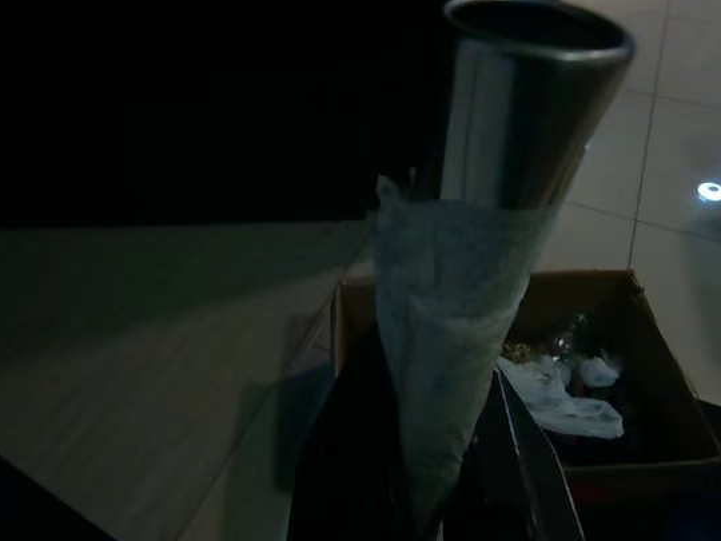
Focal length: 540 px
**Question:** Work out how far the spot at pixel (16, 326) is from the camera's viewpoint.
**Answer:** 99.5 cm

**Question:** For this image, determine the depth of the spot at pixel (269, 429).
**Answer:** 86.0 cm

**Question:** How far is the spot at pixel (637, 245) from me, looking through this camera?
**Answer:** 110.2 cm

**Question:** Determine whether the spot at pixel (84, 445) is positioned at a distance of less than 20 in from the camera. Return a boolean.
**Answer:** false

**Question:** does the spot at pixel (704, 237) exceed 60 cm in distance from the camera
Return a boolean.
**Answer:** true

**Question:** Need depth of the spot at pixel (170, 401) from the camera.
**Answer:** 89.2 cm

